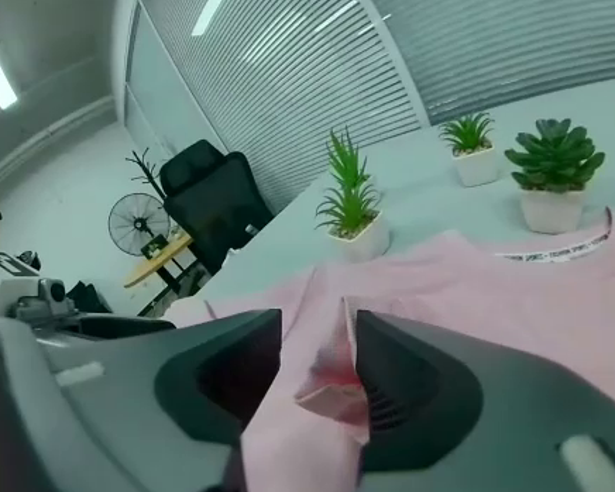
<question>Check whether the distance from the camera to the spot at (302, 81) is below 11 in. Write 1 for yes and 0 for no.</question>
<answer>0</answer>
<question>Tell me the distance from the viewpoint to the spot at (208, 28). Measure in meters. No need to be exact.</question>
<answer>0.64 m.</answer>
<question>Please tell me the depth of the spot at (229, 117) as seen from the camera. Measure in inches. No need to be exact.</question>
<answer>39 in.</answer>
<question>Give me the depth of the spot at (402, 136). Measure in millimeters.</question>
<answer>564 mm.</answer>
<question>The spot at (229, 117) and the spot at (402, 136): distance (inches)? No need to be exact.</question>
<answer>36 in.</answer>
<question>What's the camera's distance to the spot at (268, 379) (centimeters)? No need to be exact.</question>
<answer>9 cm.</answer>
